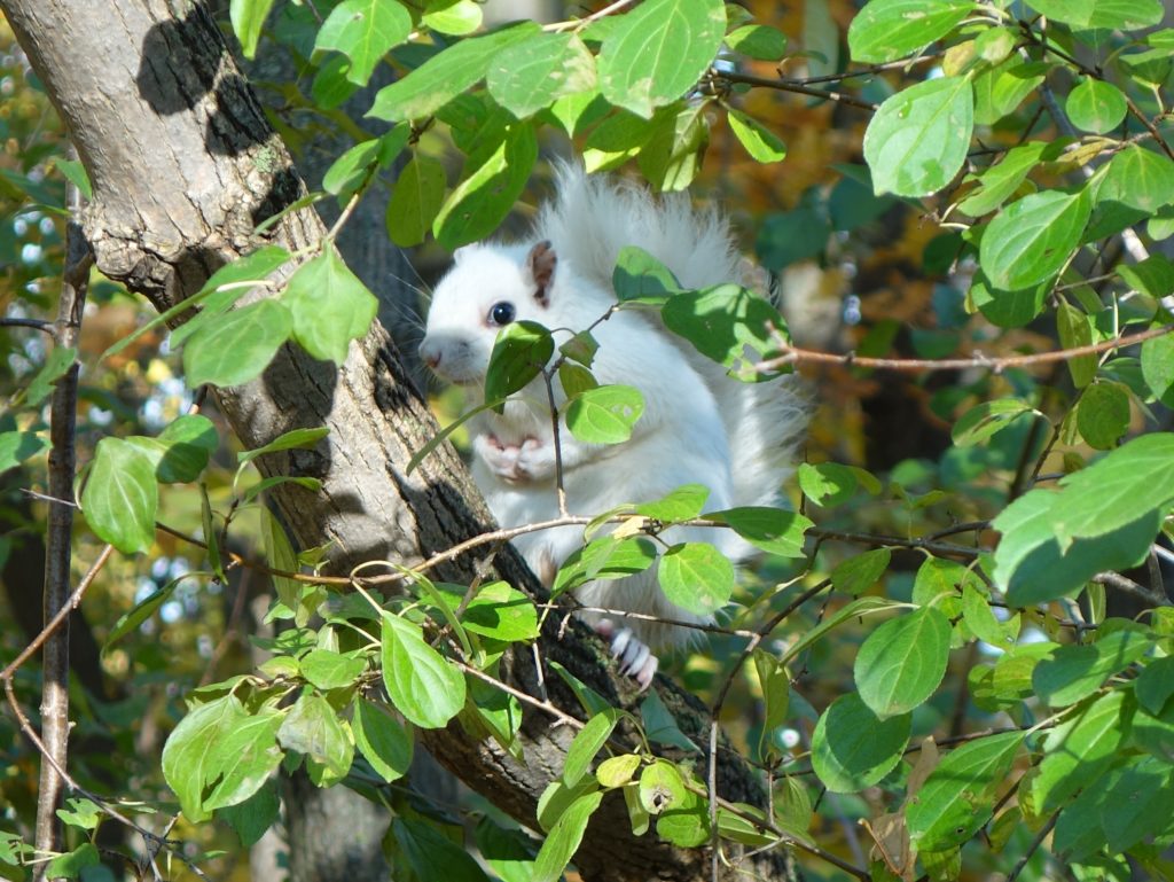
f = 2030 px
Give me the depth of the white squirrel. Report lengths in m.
About 0.769 meters.
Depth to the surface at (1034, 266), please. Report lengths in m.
Its depth is about 0.483 meters.
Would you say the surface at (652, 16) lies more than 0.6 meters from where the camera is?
no
